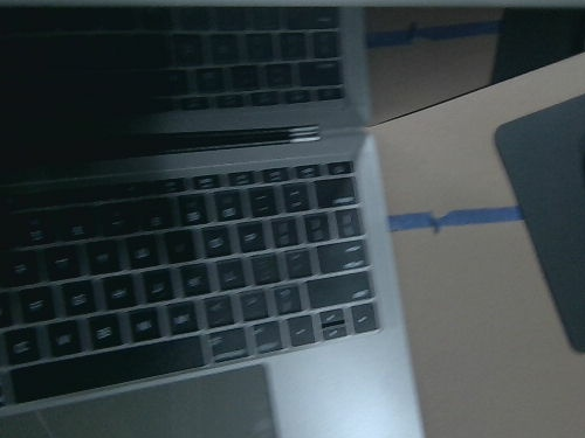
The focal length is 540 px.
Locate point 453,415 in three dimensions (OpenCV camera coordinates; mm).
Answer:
(98, 119, 326)

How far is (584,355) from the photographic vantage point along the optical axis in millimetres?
352

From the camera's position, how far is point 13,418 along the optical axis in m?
0.27

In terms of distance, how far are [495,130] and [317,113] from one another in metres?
0.12

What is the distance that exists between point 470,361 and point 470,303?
36 millimetres

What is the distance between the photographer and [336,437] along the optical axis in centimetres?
30.7

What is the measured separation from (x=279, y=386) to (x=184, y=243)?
3.70 inches

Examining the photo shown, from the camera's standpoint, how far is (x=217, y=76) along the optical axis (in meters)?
0.29

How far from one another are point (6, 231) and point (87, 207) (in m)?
0.04

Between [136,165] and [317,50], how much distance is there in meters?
0.12

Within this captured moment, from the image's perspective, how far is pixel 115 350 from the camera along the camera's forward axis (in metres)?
0.28

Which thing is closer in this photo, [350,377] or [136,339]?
[136,339]

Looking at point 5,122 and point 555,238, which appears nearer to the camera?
point 5,122

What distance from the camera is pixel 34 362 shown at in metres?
0.27

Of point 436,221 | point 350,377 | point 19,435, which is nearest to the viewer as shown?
point 19,435

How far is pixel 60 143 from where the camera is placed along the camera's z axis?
0.916 ft

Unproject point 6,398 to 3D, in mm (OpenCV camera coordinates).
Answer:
(-138, 87, 269)

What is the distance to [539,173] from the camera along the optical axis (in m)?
0.35

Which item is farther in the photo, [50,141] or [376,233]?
[376,233]

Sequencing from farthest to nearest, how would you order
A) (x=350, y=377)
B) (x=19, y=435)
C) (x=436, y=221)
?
(x=436, y=221), (x=350, y=377), (x=19, y=435)

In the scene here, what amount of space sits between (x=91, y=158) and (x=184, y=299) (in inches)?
3.43

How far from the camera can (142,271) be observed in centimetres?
28.7

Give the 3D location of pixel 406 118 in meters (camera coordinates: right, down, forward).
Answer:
(0.070, -0.062, 0.332)
